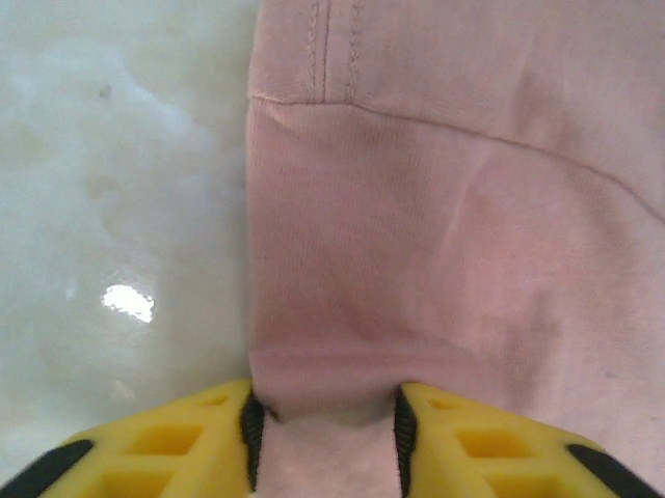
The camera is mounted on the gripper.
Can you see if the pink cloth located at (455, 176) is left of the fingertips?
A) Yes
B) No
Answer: B) No
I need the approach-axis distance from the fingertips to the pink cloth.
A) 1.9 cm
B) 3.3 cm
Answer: A) 1.9 cm
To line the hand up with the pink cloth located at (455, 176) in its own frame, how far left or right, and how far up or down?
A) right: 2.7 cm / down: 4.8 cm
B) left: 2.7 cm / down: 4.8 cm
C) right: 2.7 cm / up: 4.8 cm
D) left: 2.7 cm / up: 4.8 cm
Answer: C) right: 2.7 cm / up: 4.8 cm
